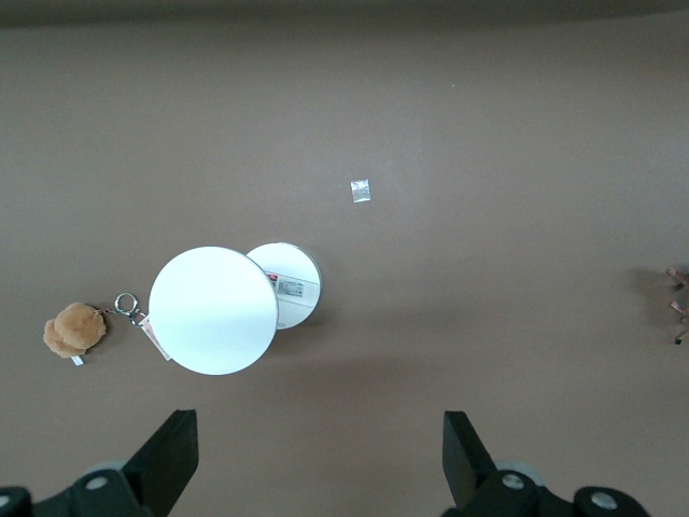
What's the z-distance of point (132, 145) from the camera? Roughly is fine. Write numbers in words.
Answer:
fifty-eight centimetres
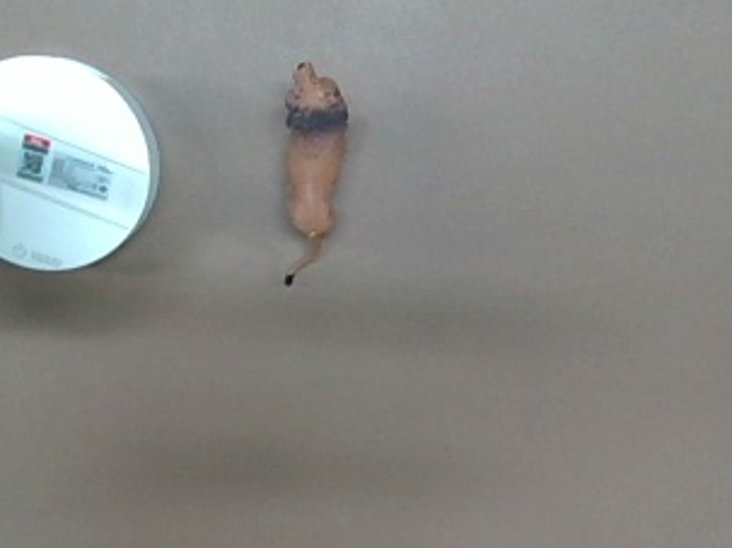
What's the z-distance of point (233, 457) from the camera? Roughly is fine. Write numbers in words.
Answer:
sixty centimetres
